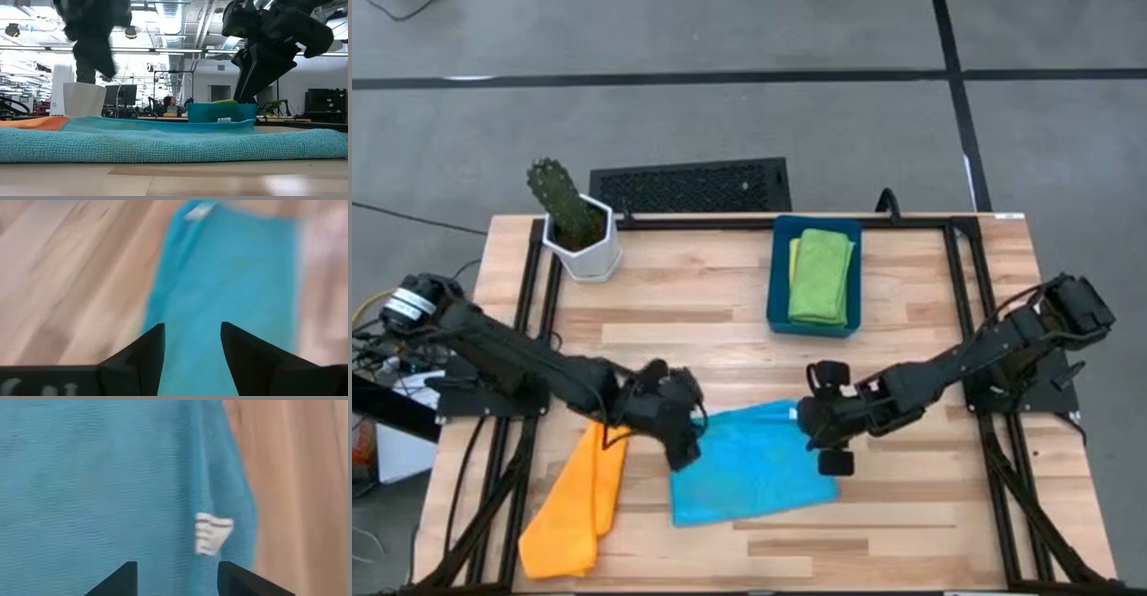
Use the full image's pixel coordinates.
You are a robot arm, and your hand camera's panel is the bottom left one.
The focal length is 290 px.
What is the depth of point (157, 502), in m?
0.174
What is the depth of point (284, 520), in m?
0.180
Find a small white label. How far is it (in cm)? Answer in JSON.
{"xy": [213, 534], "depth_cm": 17.1}
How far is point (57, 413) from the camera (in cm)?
17.8
